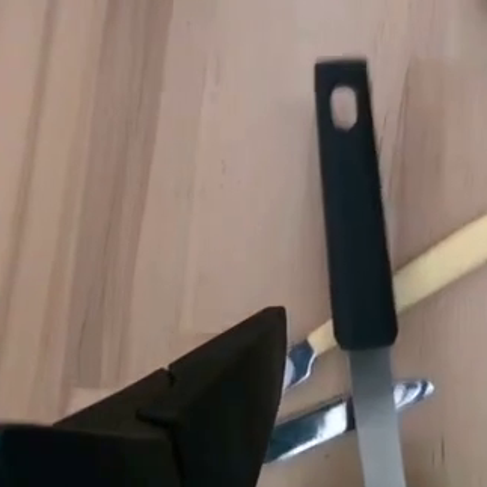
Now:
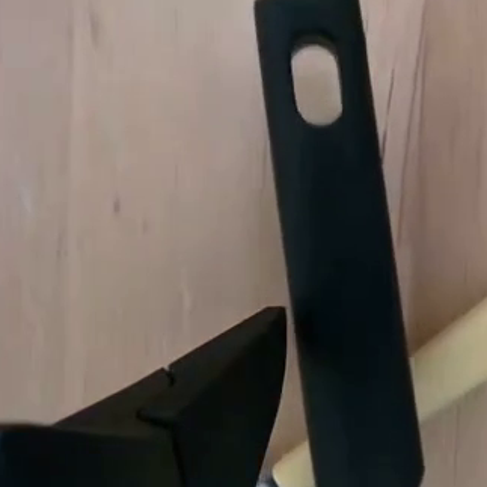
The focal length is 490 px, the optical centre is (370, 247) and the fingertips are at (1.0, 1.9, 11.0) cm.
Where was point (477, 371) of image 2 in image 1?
[434, 282]
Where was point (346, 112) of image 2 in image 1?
[359, 125]
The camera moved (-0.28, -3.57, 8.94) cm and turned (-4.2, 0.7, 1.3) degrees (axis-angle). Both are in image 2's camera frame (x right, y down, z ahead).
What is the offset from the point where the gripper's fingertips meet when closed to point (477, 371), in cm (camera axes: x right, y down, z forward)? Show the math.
In image 1: (434, 282)
Lens distortion: small
With the camera's turn undone = (434, 282) rotated by (4.2, -0.7, -1.3) degrees = (428, 245)
Disparity in y = 245 − 371 = -126 px
Pixels from centre = 245 − 247 = -2 px
Depth = (focal length × move down − pixels from centre × move ahead) / disparity = (490 × (-3.57) − (-2) × 8.94) / (-126) = (-1749.3 − (-17.88)) / (-126) = -1731.42 / (-126) = 13.7 cm
Right of the camera = (x − centre x) × depth / focal length = (477 − 370) × 13.7 / 490 = 3.0 cm
Down from the camera = (y − centre y) × depth / focal length = (371 − 247) × 13.7 / 490 = 3.5 cm
From the fingertips = (right, down, depth) − fingertips = (3.0, 3.5, 13.7) − (1.0, 1.9, 11.0) = (2.0, 1.6, 2.7) cm
Between the fingers? no
